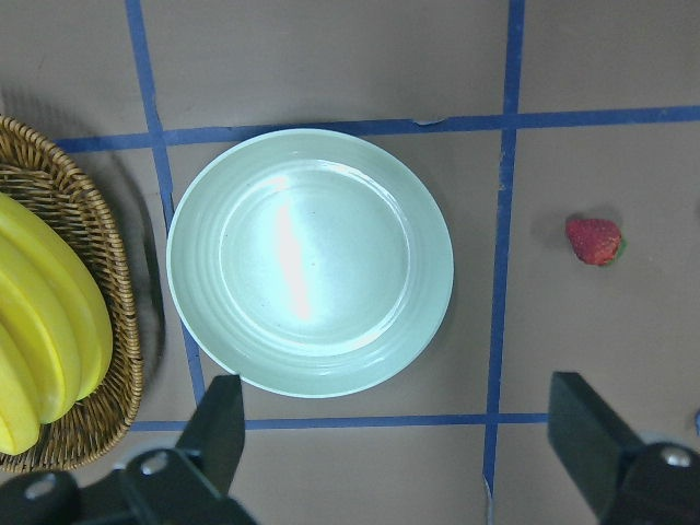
Can you see if the plate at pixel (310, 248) is left of the fingertips? Write 1 for yes and 0 for no.
=> 1
Report the distance the plate lies ahead of the fingertips along the gripper's heading.
=> 20.9 centimeters.
Relative to the claw's center line in the wrist camera, how far up or down is the plate?
=> Up: 0.5 centimeters.
